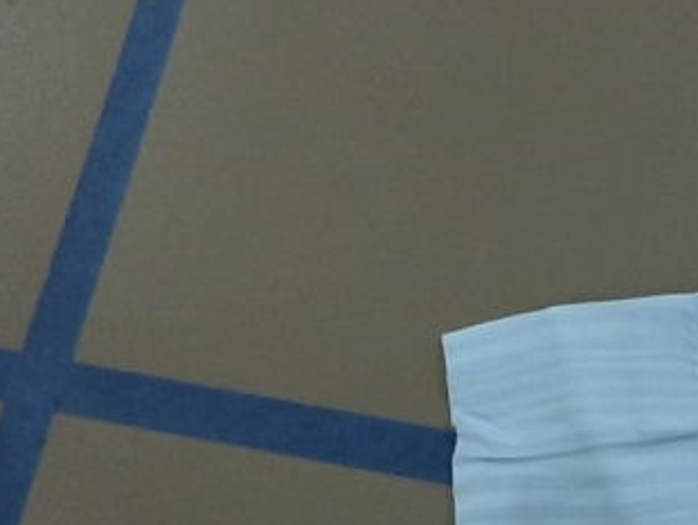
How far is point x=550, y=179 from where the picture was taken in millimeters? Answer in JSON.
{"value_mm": 208}
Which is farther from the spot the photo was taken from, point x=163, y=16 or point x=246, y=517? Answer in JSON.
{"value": "point x=163, y=16"}
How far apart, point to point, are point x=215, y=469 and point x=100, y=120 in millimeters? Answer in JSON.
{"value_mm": 75}
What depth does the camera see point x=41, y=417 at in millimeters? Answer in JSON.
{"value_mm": 201}
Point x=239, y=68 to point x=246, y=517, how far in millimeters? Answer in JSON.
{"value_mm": 91}
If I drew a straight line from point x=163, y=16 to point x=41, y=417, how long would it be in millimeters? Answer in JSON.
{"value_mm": 86}
